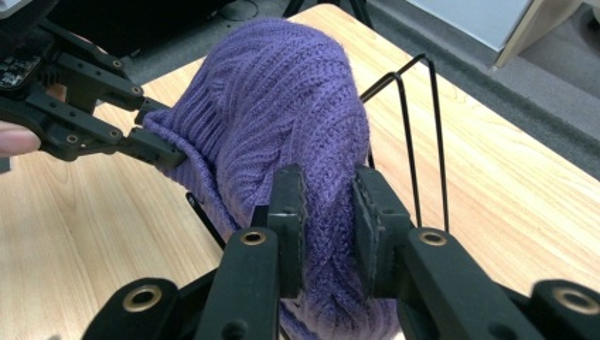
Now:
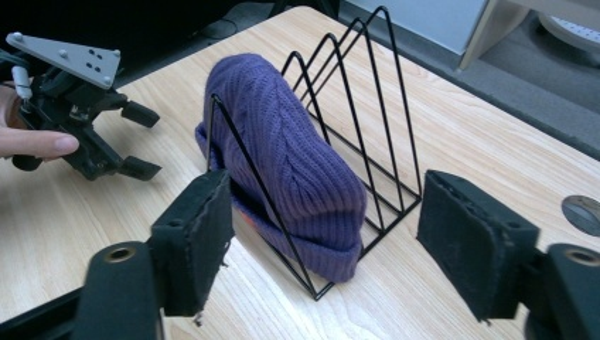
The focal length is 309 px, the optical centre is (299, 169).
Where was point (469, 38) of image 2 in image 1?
[510, 34]
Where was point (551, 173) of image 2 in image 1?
out of view
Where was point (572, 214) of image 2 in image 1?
out of view
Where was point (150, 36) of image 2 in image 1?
[167, 16]
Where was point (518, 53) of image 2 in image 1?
[564, 50]
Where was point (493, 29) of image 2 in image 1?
[538, 23]
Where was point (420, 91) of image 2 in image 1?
[457, 120]
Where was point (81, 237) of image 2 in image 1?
[62, 278]
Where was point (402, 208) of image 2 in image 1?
hidden
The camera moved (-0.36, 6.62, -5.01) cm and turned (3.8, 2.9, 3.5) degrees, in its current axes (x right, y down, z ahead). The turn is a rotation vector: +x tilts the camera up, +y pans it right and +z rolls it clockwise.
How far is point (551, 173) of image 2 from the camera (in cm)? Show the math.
Match in image 1: out of view, so can't triangulate
Depth ≈ 35.2 cm
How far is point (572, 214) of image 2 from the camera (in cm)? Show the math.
Match in image 1: out of view, so can't triangulate
Depth ≈ 32.1 cm
